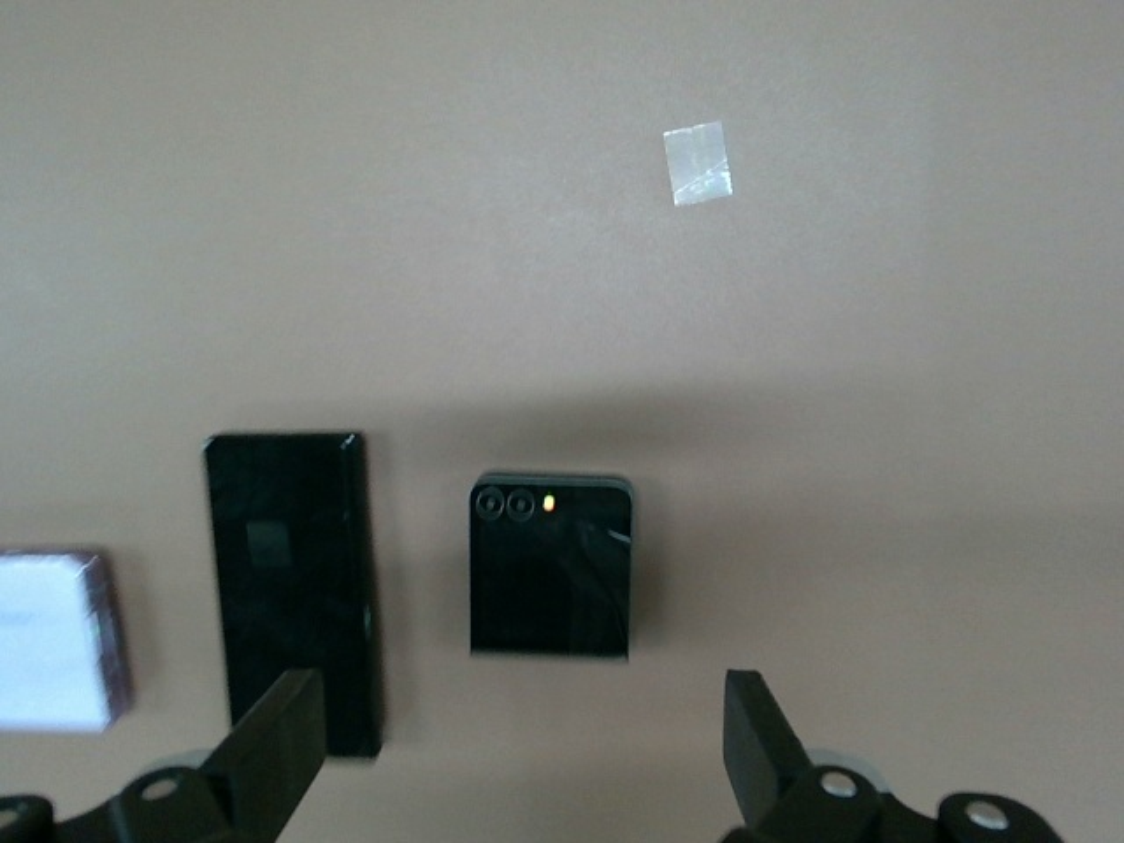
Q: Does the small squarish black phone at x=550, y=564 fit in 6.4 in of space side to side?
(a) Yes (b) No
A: a
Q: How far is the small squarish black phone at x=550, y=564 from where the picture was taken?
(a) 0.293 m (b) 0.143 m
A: a
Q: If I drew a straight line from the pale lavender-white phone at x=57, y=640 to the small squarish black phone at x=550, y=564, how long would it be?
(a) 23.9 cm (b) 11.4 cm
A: a
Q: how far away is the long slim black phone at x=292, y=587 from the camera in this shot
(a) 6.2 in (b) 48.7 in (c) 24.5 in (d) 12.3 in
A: d
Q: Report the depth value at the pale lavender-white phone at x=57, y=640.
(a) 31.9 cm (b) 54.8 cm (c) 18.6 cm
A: a
